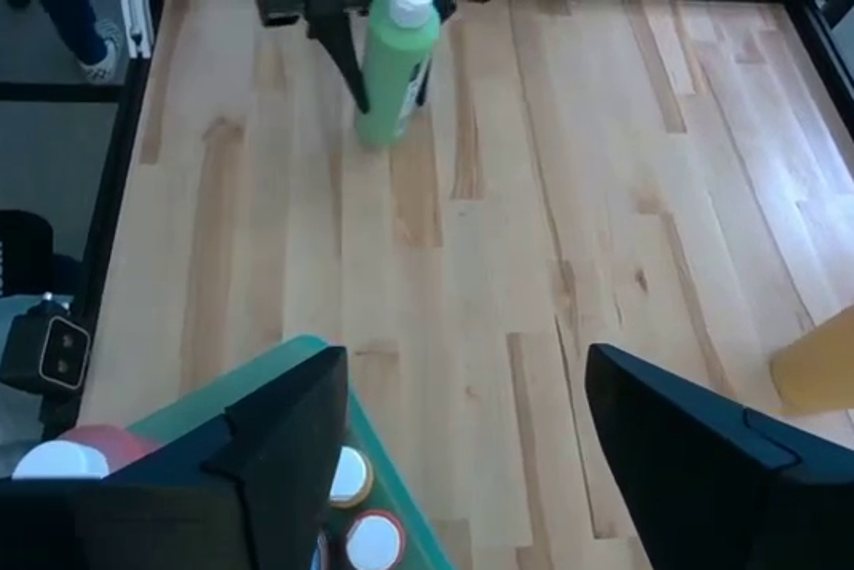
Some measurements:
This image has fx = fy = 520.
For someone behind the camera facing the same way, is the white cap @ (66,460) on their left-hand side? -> yes
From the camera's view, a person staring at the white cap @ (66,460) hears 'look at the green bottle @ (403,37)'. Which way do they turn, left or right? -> right
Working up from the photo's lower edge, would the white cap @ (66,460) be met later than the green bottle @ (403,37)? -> no
